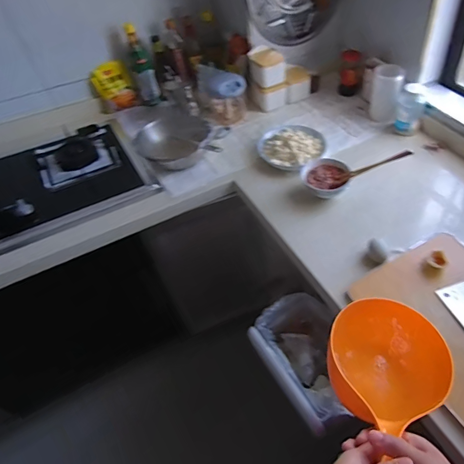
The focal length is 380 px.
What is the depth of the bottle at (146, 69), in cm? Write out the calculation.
Edge pixels: (129, 23), (153, 105)
Real size ≈ 28.6 cm
Apparent size = √((153 - 129)² + (105 - 23)²) = 85 px
Depth = focal length × real size / apparent size = 380 × 28.6 / 85 = 127.9 cm
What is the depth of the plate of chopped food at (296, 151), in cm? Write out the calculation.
Edge pixels: (256, 148), (326, 148)
Real size ≈ 19.8 cm
Apparent size = 326 - 256 = 70 px
Depth = focal length × real size / apparent size = 380 × 19.8 / 70 = 107.5 cm
